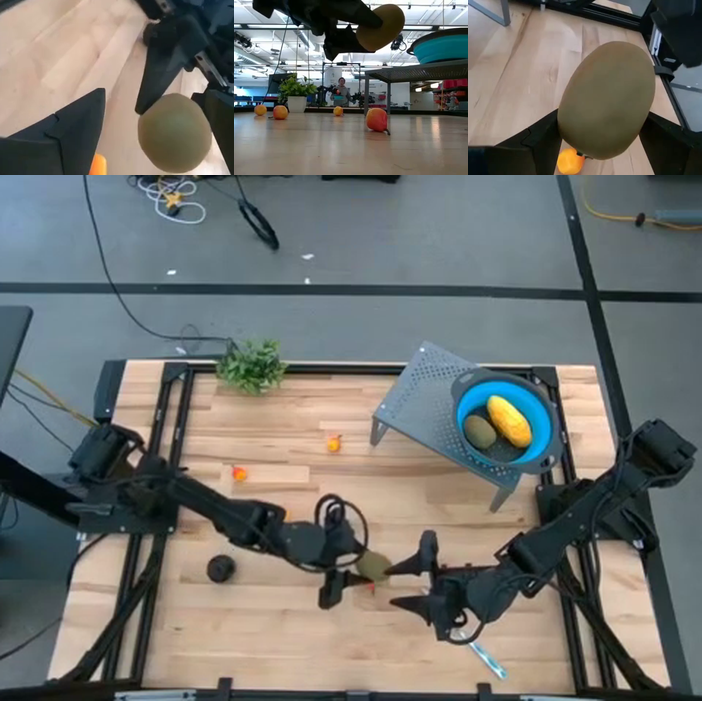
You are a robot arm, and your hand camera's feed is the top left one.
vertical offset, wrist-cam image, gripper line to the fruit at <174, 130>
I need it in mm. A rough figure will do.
down by 28
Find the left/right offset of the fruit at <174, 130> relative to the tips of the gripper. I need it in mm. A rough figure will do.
right by 10
